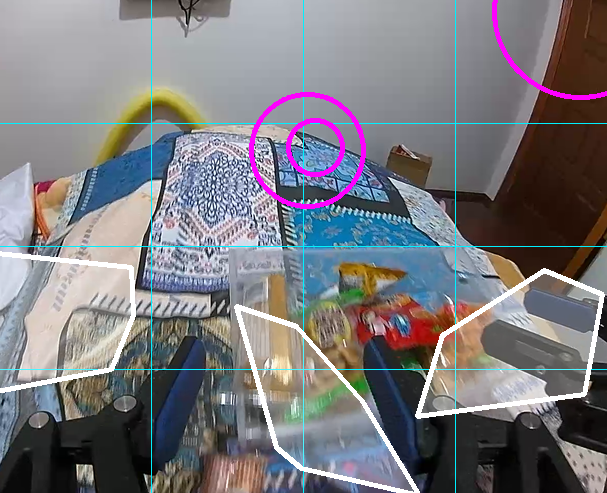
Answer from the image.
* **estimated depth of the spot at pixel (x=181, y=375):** 0.085 metres
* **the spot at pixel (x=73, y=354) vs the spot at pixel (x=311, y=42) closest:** the spot at pixel (x=73, y=354)
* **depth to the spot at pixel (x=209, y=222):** 0.386 metres
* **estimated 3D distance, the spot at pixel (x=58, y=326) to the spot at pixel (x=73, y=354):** 0.035 metres
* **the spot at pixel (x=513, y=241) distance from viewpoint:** 1.805 metres
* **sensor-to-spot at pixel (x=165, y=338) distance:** 0.277 metres
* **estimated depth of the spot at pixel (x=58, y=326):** 0.238 metres
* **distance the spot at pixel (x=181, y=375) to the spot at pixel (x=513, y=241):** 2.263 metres
